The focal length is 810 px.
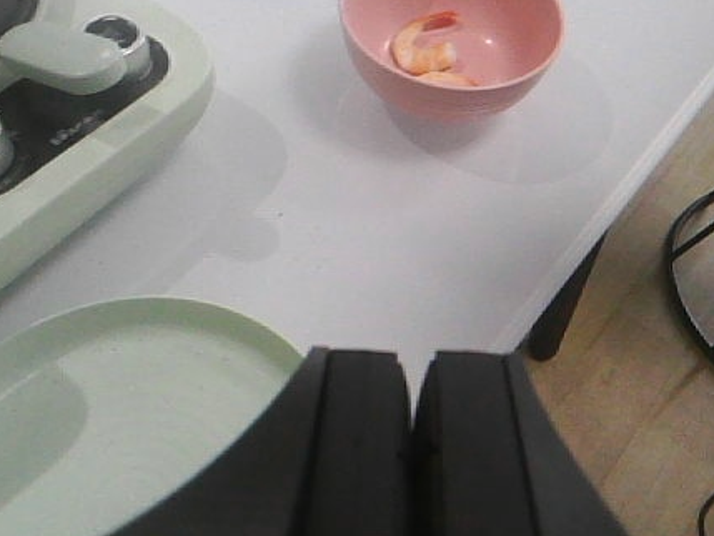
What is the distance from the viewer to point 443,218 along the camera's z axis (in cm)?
45.9

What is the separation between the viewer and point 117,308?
0.388 m

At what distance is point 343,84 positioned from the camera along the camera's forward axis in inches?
20.31

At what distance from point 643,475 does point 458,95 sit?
3.016ft

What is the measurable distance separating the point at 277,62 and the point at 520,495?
471 millimetres

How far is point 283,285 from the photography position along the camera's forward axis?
0.428m

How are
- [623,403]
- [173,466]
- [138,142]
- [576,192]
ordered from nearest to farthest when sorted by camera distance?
1. [173,466]
2. [138,142]
3. [576,192]
4. [623,403]

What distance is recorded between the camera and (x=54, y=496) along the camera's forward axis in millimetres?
356

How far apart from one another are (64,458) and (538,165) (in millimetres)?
301

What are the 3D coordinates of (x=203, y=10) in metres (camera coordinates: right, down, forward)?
(-0.101, -0.171, 0.544)

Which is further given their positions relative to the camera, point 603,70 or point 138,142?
point 603,70

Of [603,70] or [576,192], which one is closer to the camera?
[576,192]

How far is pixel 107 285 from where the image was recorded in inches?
16.58

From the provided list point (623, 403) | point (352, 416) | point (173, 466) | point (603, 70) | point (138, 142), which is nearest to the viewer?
point (352, 416)

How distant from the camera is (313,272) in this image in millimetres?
434

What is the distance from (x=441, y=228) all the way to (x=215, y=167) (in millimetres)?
134

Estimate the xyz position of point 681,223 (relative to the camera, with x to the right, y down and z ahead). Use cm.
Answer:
(58.2, -7.8, 142.8)

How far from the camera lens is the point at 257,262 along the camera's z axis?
1.427 feet

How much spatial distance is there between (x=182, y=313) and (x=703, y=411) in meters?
1.073

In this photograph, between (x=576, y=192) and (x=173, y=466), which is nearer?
(x=173, y=466)

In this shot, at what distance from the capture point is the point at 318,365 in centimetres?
10.8

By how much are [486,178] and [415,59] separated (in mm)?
96

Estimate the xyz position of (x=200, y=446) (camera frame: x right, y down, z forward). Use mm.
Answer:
(-68, 78, 370)
